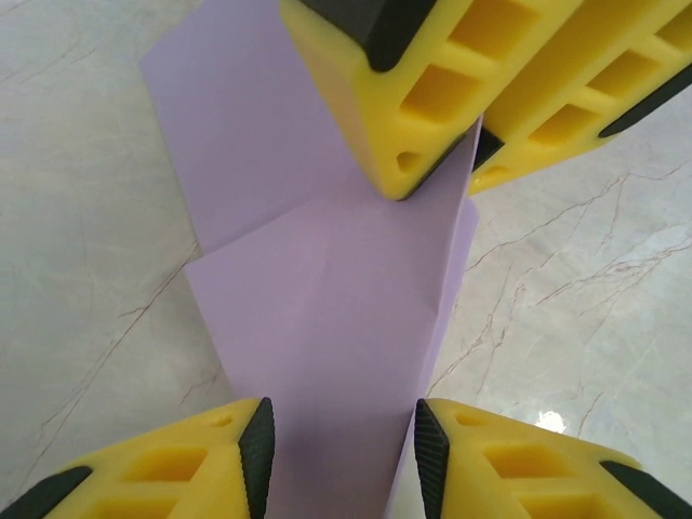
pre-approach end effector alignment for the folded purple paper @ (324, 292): left 0.005 m, up 0.011 m
